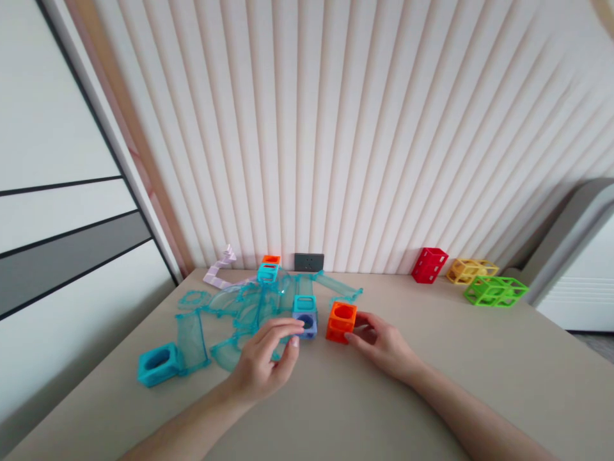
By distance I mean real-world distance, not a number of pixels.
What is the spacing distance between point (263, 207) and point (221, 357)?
403 mm

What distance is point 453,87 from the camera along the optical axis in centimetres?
32.5

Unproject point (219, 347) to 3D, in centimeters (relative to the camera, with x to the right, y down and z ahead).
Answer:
(-16.2, 28.7, 38.8)

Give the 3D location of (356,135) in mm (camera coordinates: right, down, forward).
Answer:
(100, -253, 385)

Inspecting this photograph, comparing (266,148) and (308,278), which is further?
(308,278)

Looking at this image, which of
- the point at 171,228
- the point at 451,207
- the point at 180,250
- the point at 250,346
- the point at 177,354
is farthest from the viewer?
the point at 180,250

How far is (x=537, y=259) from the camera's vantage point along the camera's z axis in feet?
1.705

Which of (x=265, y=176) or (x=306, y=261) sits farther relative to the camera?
(x=306, y=261)

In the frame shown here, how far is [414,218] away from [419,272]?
0.725ft

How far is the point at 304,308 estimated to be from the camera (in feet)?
1.357

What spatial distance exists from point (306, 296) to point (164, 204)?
1.529 feet

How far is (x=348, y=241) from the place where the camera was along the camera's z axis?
1.850 feet

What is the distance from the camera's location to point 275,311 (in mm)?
456

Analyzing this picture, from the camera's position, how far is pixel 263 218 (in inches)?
20.85

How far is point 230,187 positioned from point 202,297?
0.355 m

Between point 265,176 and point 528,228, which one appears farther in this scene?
point 528,228

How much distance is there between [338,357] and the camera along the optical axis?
1.272ft

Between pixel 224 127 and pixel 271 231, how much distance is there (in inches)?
12.90

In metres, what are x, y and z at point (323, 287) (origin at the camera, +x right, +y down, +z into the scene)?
(0.047, 0.211, 0.567)

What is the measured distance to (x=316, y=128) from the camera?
382mm

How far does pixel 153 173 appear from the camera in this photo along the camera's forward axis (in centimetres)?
46.2

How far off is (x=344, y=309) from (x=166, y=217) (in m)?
0.535

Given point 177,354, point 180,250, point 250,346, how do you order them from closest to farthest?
point 250,346 < point 177,354 < point 180,250
